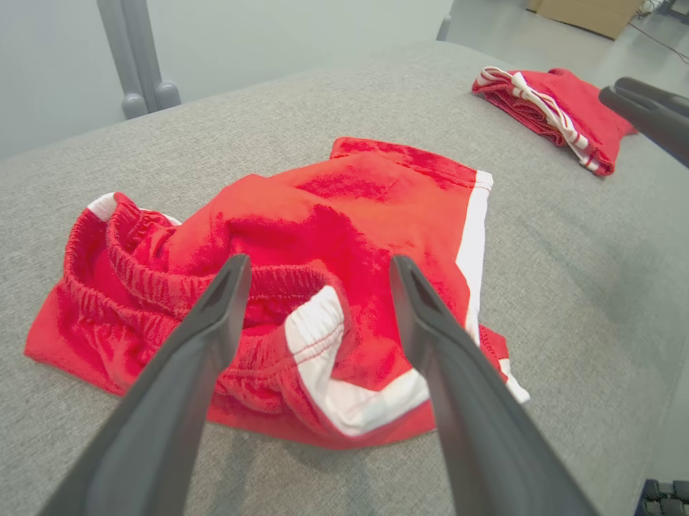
<question>I want to know how far the spot at pixel (57, 373) is from the camera. Report lengths in mm. Use a full sentence.</question>
<answer>The camera depth at the spot at pixel (57, 373) is 162 mm.</answer>
<question>Need the closer of the spot at pixel (41, 162) and the spot at pixel (461, 471) to the camera. Use a full sentence.</question>
<answer>Comparing how far the spot at pixel (41, 162) and the spot at pixel (461, 471) are from the camera, the nearer is the spot at pixel (461, 471).</answer>
<question>Please report the distance between the lens and the spot at pixel (623, 41). Report lengths in mm. Use a full sentence.</question>
<answer>Relative to the camera, the spot at pixel (623, 41) sits at a depth of 2368 mm.</answer>
<question>Work out whether the spot at pixel (164, 360) or the spot at pixel (375, 374) is the more distant one. Use a full sentence.</question>
<answer>Of the spot at pixel (164, 360) and the spot at pixel (375, 374), the one sitting further away is the spot at pixel (375, 374).</answer>
<question>What's the depth to the spot at pixel (348, 178)? Report lengths in mm. Use a full sentence.</question>
<answer>From the viewpoint of this photo, the spot at pixel (348, 178) is 246 mm away.</answer>
